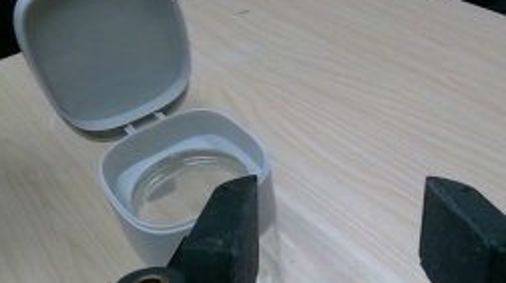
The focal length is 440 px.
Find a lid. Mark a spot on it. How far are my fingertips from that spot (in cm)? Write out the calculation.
Where the fingertips would meet: pixel (339, 207), depth ~ 11.2 cm
Lid: pixel (99, 19), depth ~ 19.9 cm
Ahead = object depth - fingertip depth = 19.9 - 11.2 = 8.7 cm
Right of the fingertips ~ -10.3 cm
Down from the fingertips ~ -8.2 cm
Distance = sqrt(ahead**2 + right**2 + down**2) = sqrt(8.7**2 + (-10.3)**2 + (-8.2)**2) = 15.8 cm
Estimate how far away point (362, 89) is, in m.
0.427
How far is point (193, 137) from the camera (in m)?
0.246
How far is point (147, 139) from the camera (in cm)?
23.3
